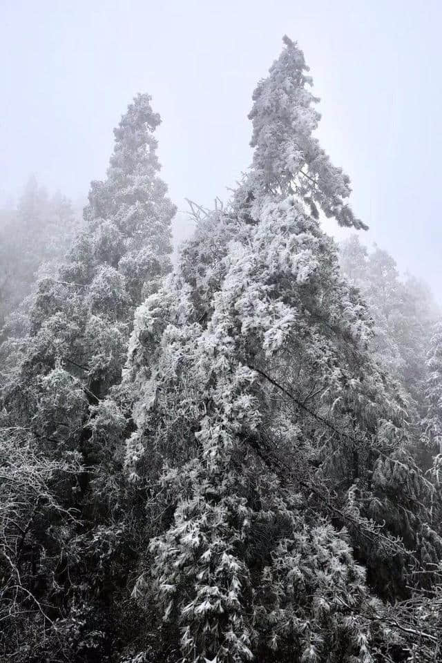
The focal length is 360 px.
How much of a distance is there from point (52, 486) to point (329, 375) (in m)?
7.27

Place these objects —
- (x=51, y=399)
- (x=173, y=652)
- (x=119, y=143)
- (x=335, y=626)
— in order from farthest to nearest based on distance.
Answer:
(x=119, y=143)
(x=51, y=399)
(x=173, y=652)
(x=335, y=626)

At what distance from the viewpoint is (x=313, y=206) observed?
9.70m

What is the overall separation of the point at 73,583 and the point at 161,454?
3.83 metres

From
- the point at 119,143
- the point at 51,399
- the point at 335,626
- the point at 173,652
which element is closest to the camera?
the point at 335,626

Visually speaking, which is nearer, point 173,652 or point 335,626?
point 335,626

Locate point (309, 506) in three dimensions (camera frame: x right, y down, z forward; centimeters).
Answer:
(166, 328, 669)

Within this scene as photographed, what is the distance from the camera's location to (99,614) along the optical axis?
7.43 meters

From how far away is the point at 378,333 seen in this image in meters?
17.7

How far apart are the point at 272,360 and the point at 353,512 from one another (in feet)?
10.8

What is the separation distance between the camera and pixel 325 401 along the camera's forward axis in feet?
24.4

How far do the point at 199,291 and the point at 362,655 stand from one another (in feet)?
21.3

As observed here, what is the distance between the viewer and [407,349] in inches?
810

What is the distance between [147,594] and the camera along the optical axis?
18.6ft

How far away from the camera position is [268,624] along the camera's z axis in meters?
5.36

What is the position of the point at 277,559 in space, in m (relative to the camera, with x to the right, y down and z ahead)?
(0.89, 3.54, 5.55)

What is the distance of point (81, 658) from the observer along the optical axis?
6590 millimetres

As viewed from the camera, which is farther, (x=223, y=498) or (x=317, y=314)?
(x=317, y=314)

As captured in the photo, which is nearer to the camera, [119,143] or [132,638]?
[132,638]

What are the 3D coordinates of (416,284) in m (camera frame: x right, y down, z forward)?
(16.63, -4.02, 30.33)

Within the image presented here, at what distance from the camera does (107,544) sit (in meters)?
8.03

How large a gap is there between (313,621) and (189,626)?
171 cm

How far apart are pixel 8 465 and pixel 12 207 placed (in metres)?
49.1
